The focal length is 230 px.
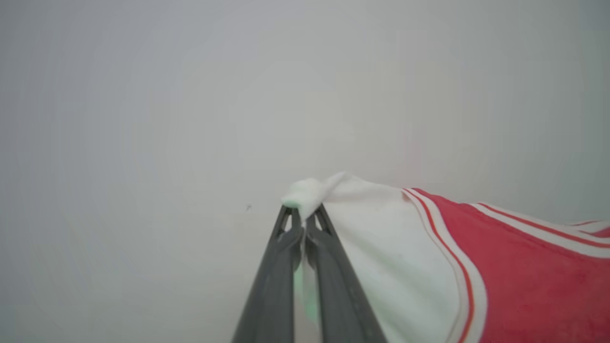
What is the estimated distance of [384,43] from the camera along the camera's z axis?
1.057 ft

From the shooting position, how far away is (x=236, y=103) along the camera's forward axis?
0.984 feet

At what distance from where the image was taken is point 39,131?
0.26m
